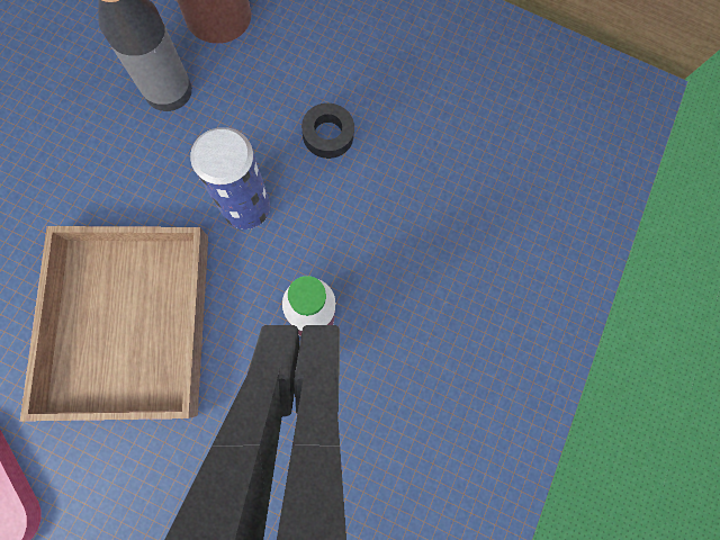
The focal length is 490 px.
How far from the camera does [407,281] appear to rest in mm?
539

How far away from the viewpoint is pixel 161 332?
0.508 meters

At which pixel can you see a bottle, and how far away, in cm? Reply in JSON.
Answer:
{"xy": [308, 303], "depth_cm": 38.1}

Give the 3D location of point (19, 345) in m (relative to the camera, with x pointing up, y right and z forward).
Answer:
(-0.077, -0.347, 0.499)

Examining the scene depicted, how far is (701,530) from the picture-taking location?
111.2 centimetres

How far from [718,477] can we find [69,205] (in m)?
1.417

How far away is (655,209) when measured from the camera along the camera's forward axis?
4.218ft

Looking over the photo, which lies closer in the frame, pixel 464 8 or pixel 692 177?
pixel 464 8

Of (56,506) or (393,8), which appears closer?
(56,506)

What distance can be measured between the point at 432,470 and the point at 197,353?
266 mm

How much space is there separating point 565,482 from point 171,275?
3.337ft

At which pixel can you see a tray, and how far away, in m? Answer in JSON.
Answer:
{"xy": [117, 324], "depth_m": 0.507}

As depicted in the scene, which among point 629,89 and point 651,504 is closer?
point 629,89

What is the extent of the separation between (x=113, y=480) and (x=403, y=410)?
0.963 feet

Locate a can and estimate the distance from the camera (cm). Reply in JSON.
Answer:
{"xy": [231, 177], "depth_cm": 41.3}

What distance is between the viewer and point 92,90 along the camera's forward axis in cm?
56.7

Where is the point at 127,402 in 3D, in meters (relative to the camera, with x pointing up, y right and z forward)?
(-0.133, -0.233, 0.490)

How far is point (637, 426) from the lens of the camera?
1.156 m

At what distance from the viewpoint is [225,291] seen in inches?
20.64

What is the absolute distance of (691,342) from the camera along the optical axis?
121.0cm
